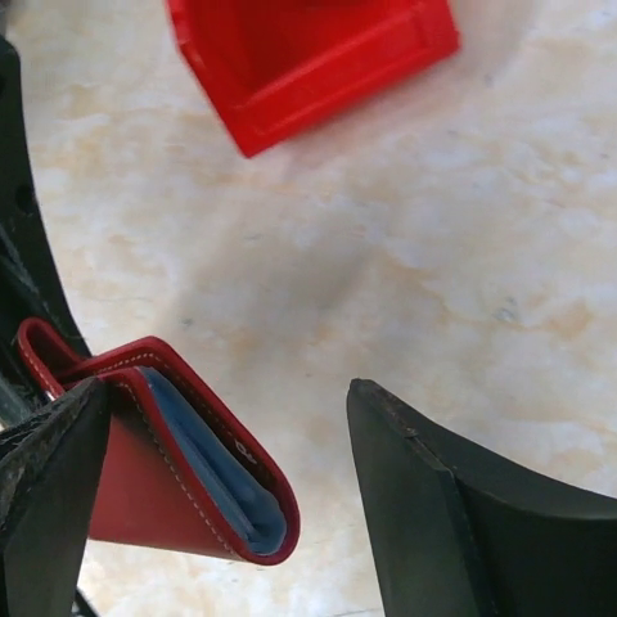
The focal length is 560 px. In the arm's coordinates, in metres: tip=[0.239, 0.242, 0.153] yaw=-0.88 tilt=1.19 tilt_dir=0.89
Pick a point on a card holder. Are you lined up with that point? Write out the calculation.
Card holder: pixel (196, 495)
Going straight down, the gripper lands at: (363, 424)
Gap right in the picture ≈ -0.011 m
Gap up in the picture ≈ -0.027 m
Picture right, in the arm's axes = (cos(yaw), sin(yaw)) = (cos(-0.88), sin(-0.88)) = (0.637, -0.771)
Picture up, in the arm's axes = (-sin(yaw), cos(yaw)) = (0.771, 0.637)
Move = gap right × picture right + gap up × picture up = -0.011 × (0.637, -0.771) + (-0.027) × (0.771, 0.637) = (-0.028, -0.009) m
New position = tip + move = (0.239, 0.242) + (-0.028, -0.009) = (0.211, 0.233) m
Length of the move = √((-0.028)² + (-0.009)²) = 0.029 m
Lined up (within 0.02 m)? 0.029 ≥ 0.02, so no
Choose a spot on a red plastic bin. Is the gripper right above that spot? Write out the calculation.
Red plastic bin: pixel (365, 50)
Going straight down, the gripper lands at: (363, 424)
Gap right in the picture ≈ 0.023 m
Gap up in the picture ≈ 0.173 m
Picture right, in the arm's axes = (cos(yaw), sin(yaw)) = (cos(-0.88), sin(-0.88)) = (0.637, -0.771)
Picture up, in the arm's axes = (-sin(yaw), cos(yaw)) = (0.771, 0.637)
Move = gap right × picture right + gap up × picture up = 0.023 × (0.637, -0.771) + 0.173 × (0.771, 0.637) = (0.148, 0.092) m
New position = tip + move = (0.239, 0.242) + (0.148, 0.092) = (0.387, 0.334) m
Length of the move = √(0.148² + 0.092²) = 0.174 m
Lined up (within 0.02 m)? 0.174 ≥ 0.02, so no
